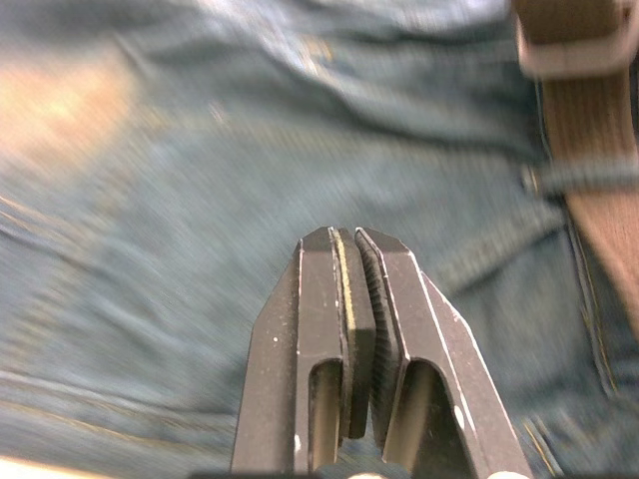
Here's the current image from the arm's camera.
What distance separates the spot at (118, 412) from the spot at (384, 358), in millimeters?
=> 167 mm
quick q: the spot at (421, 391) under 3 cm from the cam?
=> no
